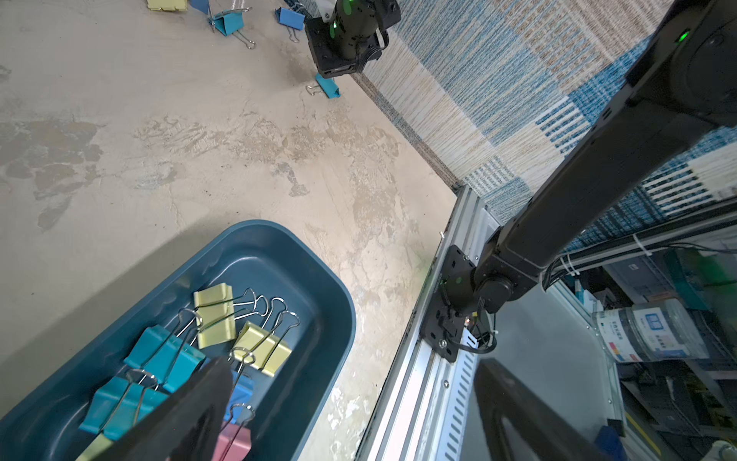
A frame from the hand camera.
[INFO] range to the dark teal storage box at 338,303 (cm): 29.0
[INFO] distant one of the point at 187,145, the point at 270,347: point at 187,145
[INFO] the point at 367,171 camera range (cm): 47.7
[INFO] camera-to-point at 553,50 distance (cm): 44.0
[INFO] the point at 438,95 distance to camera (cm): 56.6
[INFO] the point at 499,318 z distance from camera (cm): 49.9
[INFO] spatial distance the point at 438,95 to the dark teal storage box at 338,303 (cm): 48.5
